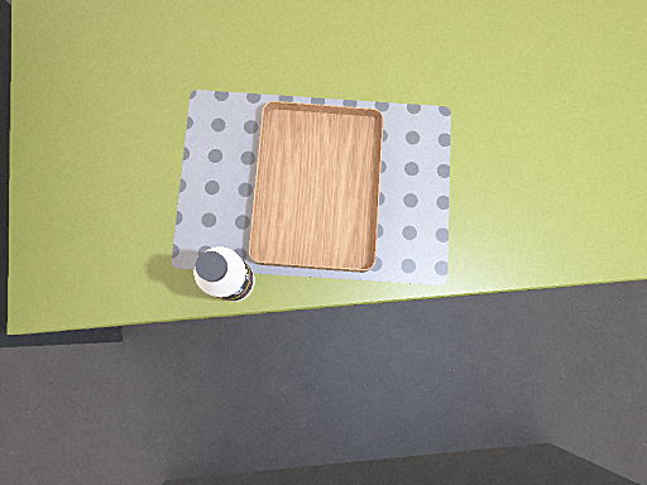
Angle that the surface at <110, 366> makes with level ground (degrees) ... 0
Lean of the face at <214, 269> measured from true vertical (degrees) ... 89
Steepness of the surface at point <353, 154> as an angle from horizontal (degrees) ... 0
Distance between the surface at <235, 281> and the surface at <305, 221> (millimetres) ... 162
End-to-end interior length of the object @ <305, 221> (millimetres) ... 210
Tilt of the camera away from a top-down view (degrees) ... 10
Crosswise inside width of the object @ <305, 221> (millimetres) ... 155
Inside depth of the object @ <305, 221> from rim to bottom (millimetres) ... 23
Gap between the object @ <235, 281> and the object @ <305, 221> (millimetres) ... 9
